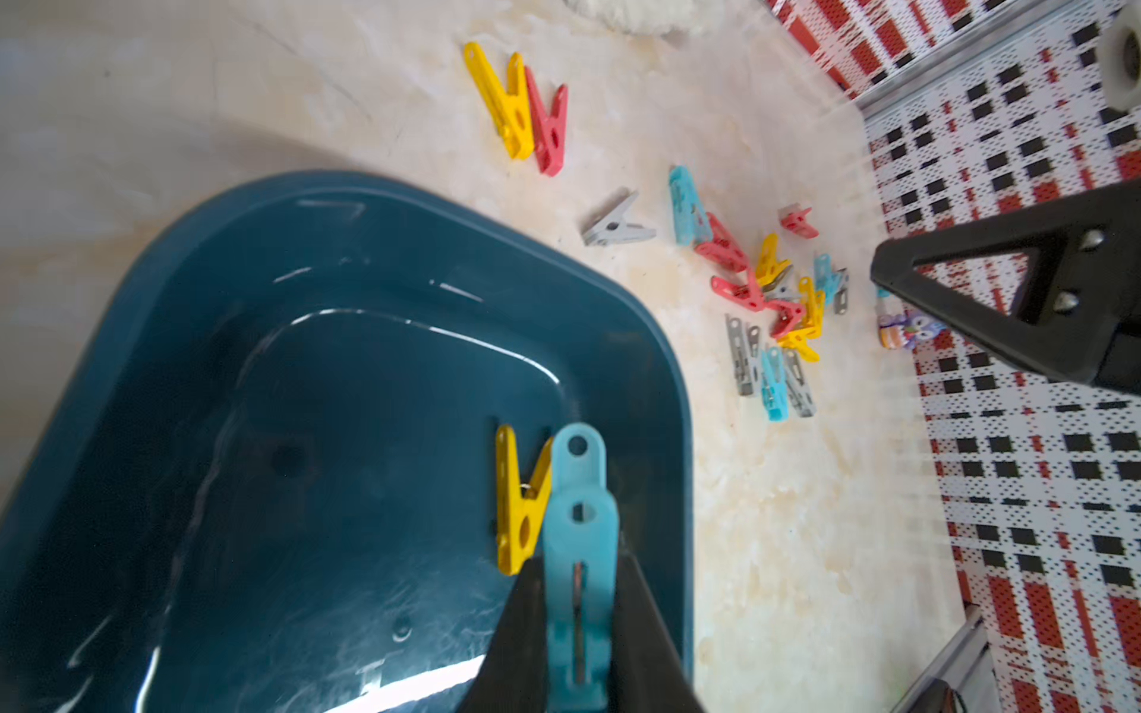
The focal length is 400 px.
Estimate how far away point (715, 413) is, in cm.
28.0
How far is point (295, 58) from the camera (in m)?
0.159
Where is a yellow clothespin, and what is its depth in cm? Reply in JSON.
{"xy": [508, 107], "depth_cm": 20.4}
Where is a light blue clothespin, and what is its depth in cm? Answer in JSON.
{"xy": [580, 523], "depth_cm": 8.4}
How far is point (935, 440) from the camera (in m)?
0.593
